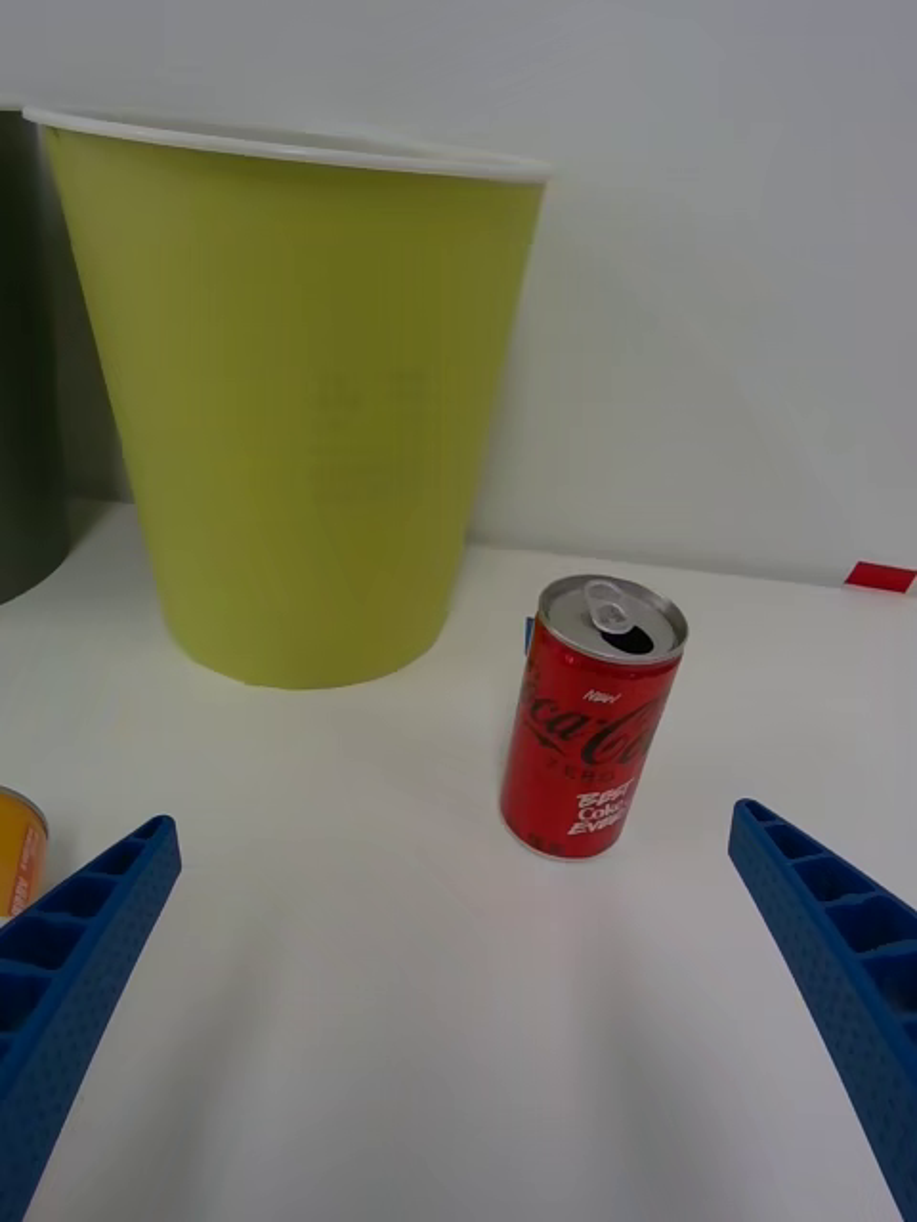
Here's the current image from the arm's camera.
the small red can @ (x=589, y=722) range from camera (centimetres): 25.5
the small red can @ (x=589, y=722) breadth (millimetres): 50
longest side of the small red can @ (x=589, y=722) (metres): 0.112
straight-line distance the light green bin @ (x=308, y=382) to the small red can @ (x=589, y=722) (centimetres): 15.8
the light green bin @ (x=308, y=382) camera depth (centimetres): 27.3
